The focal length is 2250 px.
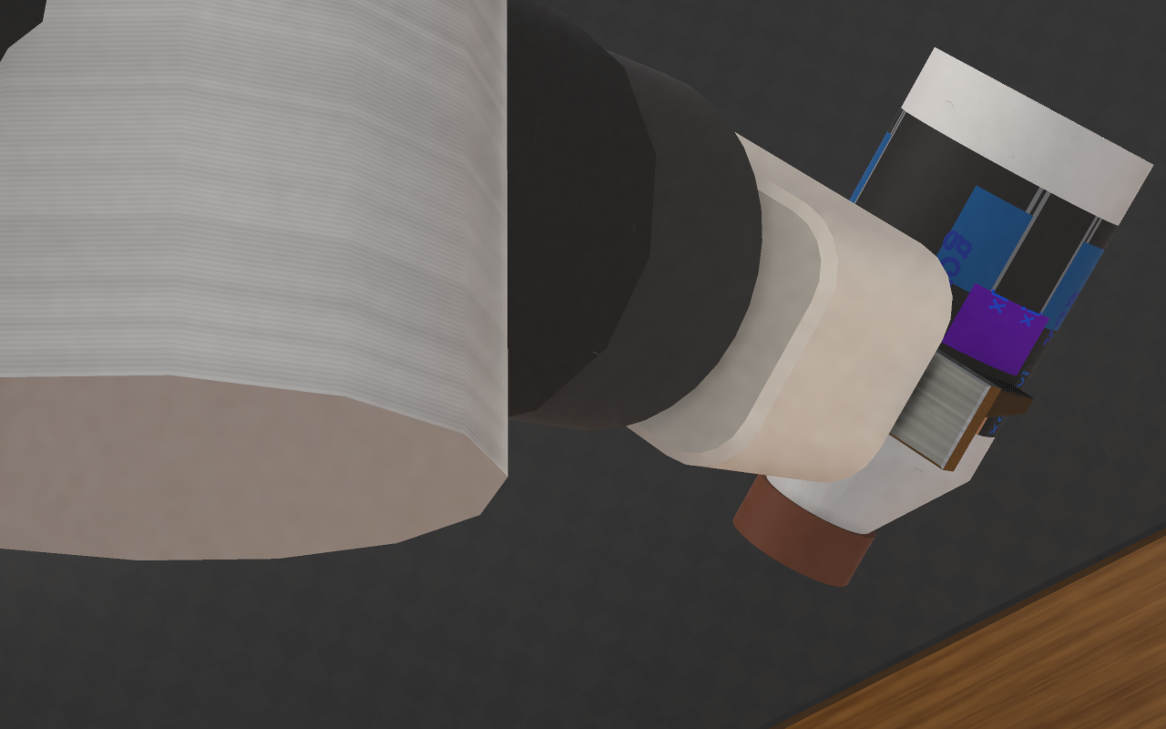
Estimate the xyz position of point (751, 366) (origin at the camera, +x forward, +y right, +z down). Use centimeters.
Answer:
(38.0, 2.8, 0.0)

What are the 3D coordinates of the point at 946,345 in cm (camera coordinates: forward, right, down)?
(47.8, 7.7, -0.4)

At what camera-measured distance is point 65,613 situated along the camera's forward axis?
769 millimetres

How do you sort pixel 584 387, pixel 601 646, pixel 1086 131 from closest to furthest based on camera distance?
pixel 584 387 → pixel 1086 131 → pixel 601 646

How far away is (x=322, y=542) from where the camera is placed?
32.4 centimetres

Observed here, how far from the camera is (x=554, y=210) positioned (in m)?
0.32

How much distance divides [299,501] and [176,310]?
0.06m

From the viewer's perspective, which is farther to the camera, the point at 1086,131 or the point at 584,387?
the point at 1086,131

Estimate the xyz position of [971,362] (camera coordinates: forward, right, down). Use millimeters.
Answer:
(480, 83, 0)

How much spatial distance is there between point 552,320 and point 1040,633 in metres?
1.42

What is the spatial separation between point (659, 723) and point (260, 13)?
52.3 centimetres

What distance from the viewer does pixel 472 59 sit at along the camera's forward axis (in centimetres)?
29.0

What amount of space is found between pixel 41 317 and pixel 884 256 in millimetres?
183

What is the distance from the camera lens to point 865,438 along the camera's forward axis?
0.41 meters

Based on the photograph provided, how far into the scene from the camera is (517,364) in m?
0.34

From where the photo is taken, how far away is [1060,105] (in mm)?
830

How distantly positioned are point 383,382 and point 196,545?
0.07 m

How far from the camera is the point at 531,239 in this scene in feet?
1.05

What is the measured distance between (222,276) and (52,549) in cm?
8.8

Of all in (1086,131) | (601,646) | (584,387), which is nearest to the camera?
(584,387)

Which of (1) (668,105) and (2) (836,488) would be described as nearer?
(1) (668,105)

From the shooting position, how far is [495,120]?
0.982 feet
